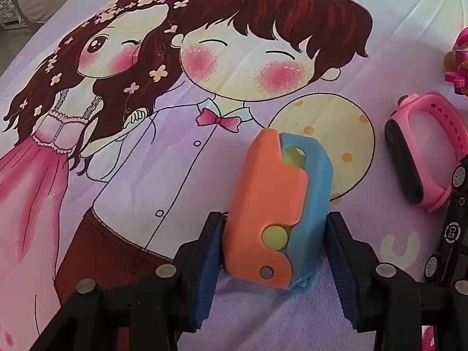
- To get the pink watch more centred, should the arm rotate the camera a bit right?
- yes
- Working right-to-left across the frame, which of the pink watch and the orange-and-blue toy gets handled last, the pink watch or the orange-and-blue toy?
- the orange-and-blue toy
